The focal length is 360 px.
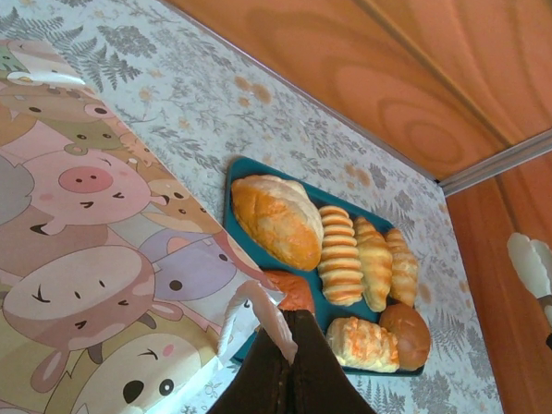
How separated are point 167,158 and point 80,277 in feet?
0.98

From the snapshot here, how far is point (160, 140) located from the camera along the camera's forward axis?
1.437ft

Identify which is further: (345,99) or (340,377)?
(345,99)

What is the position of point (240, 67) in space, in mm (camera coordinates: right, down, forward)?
(-59, -234, 602)

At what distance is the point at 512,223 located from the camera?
0.84 meters

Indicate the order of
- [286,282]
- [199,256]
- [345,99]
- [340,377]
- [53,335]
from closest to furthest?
[340,377] < [53,335] < [199,256] < [286,282] < [345,99]

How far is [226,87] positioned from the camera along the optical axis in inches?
21.99

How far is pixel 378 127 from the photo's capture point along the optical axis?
2.747 ft

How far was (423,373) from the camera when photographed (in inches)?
23.00

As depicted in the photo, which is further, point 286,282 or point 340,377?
point 286,282

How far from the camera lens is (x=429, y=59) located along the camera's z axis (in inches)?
26.86

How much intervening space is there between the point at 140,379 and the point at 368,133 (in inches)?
30.16

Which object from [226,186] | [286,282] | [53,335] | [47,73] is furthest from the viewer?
[226,186]

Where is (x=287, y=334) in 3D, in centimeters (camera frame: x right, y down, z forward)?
(0.2, 2.6, 7.5)

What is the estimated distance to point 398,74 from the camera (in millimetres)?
712

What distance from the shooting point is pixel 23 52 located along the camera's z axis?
0.24 meters

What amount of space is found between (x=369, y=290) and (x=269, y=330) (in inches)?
19.50

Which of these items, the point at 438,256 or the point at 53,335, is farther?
the point at 438,256

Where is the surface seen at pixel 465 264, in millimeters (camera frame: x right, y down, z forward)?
(473, 144, 889)

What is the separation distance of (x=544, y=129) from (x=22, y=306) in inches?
40.48

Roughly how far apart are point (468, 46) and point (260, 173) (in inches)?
18.68

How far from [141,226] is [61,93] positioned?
4.83 inches

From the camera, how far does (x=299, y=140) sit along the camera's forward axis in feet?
2.05
